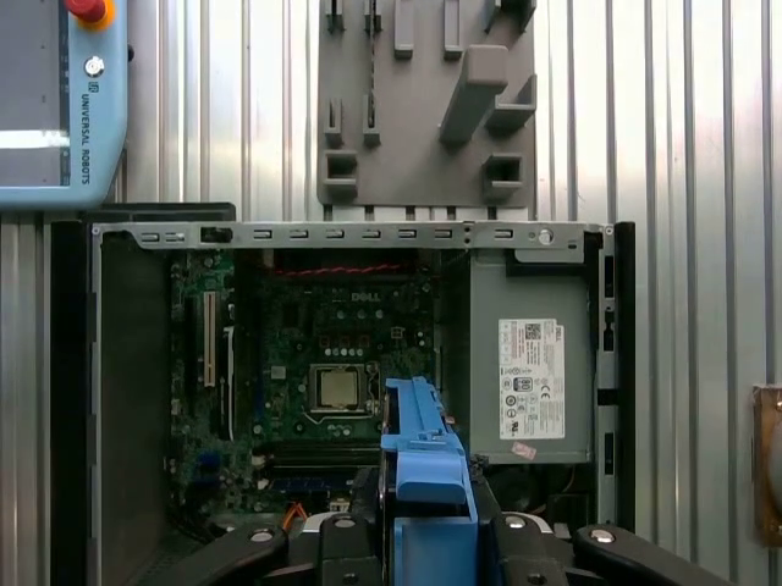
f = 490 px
the white sticker at pixel [530, 342] maximum length:
8 centimeters
shallower of the white sticker at pixel [530, 342] and the motherboard:
the white sticker
estimated width of the white sticker at pixel [530, 342]:
4 centimeters
